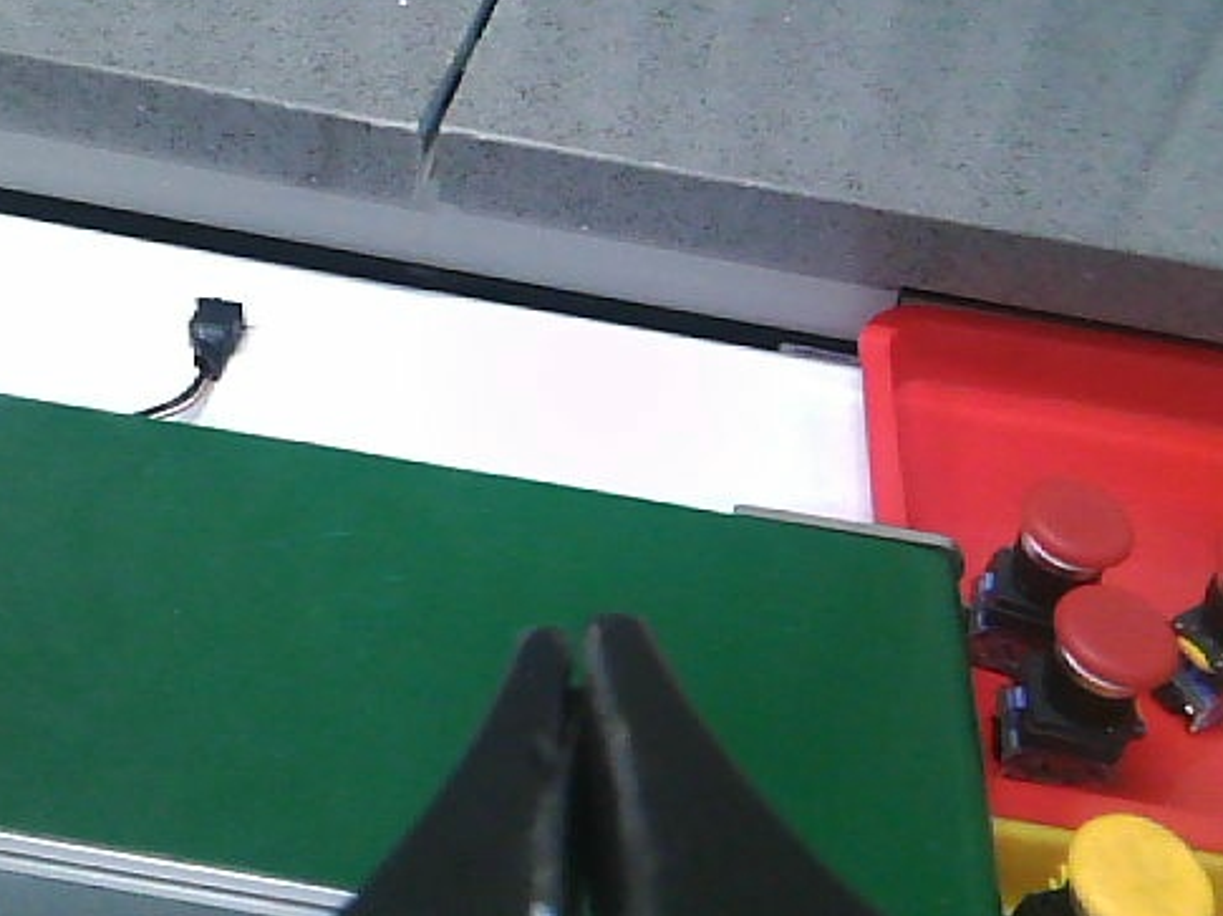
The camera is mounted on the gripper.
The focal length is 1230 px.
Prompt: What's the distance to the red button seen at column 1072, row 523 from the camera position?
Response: It's 0.411 meters away.

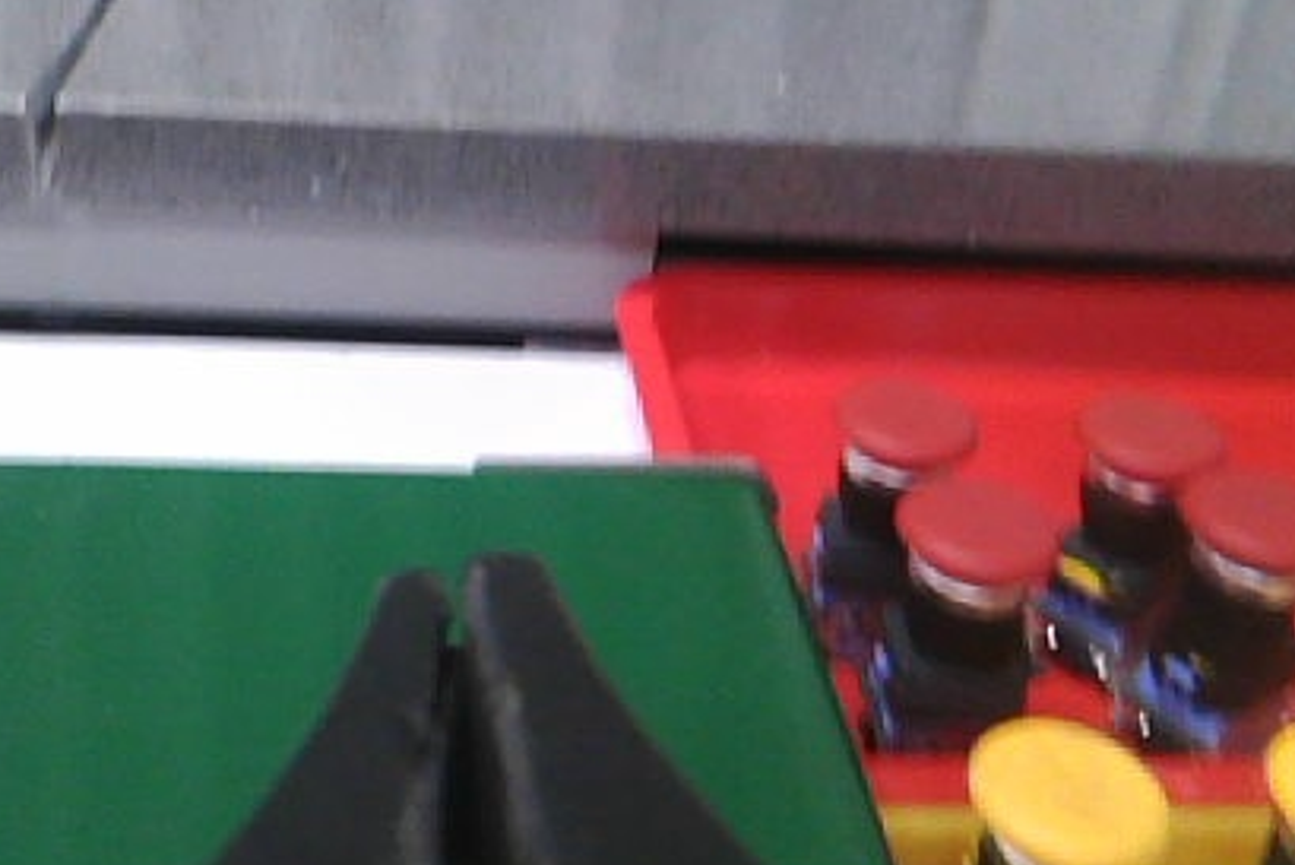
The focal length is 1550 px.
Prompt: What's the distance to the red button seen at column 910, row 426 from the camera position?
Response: It's 0.404 meters away.

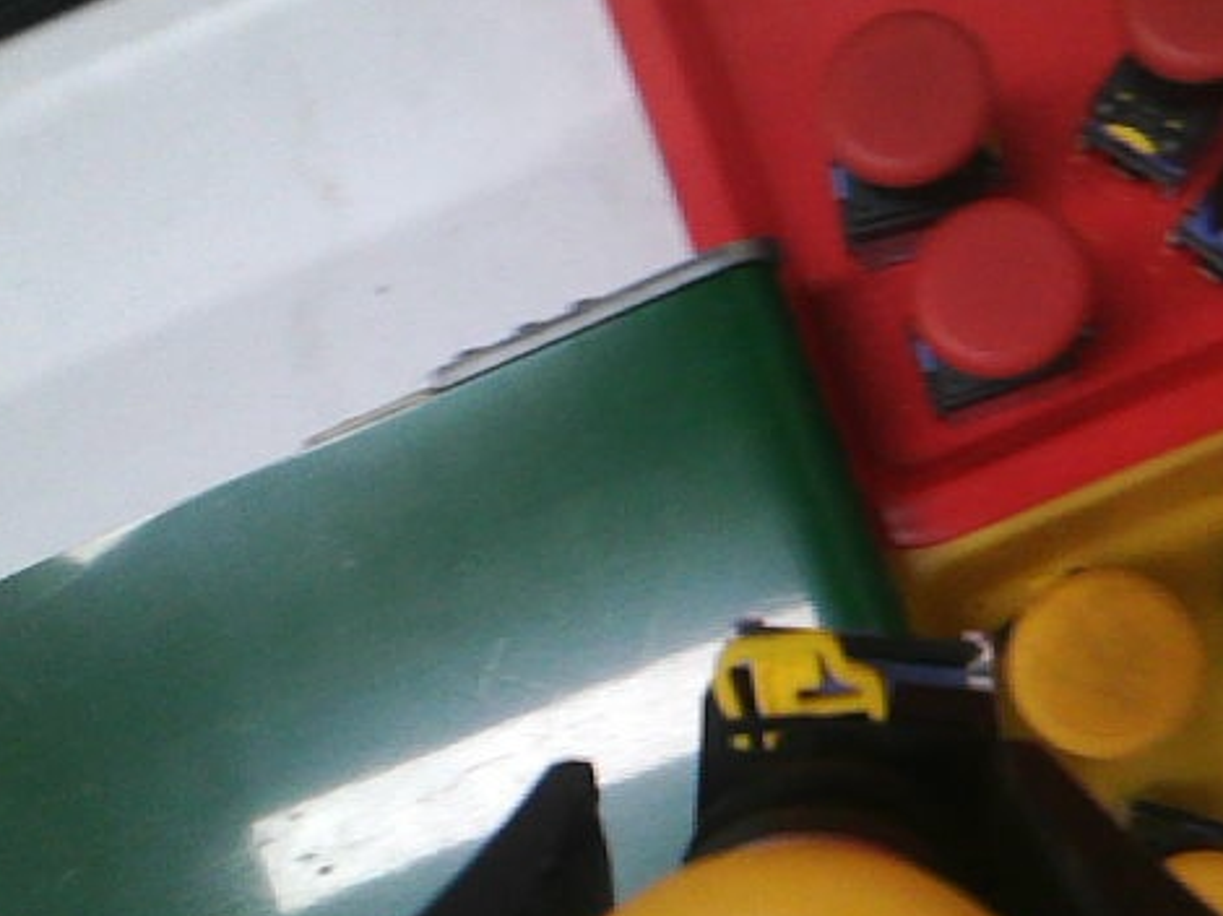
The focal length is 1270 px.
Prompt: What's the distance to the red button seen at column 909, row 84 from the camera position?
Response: It's 0.265 meters away.

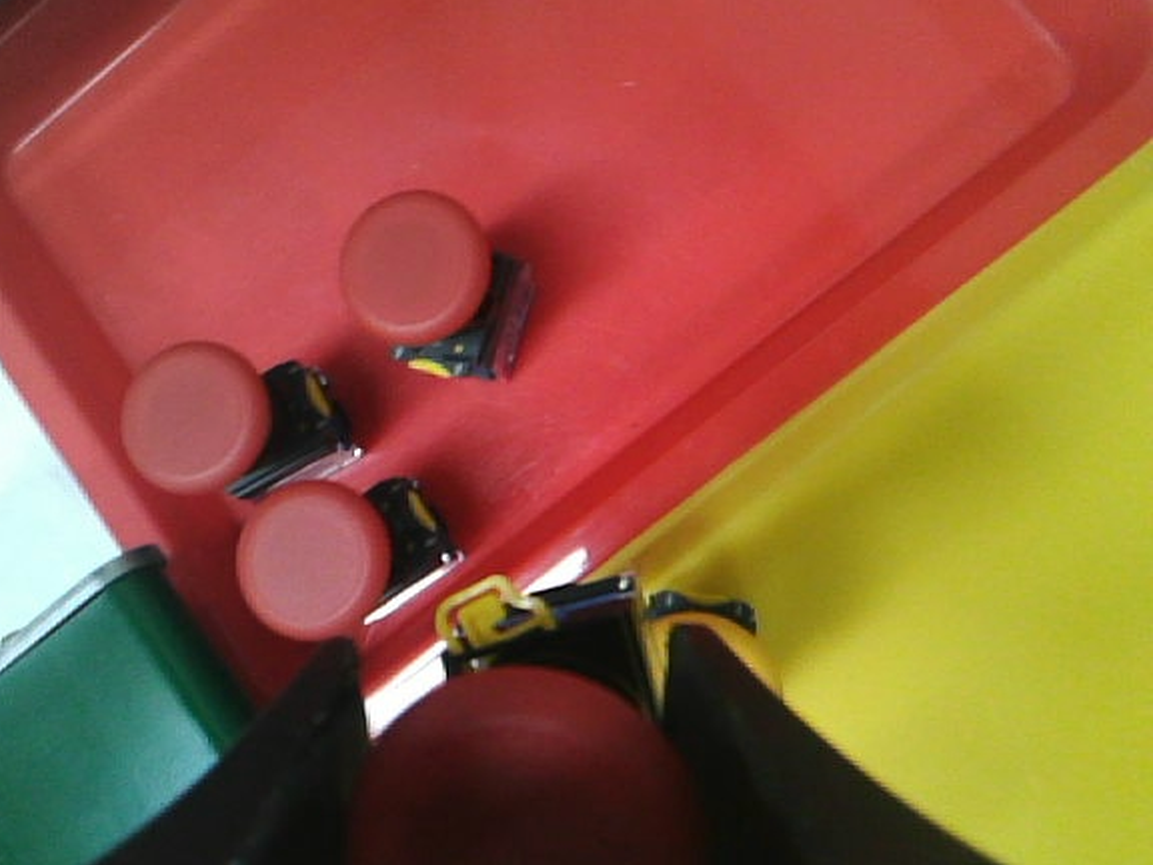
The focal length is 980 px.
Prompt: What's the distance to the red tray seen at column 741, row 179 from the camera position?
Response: It's 0.294 meters away.

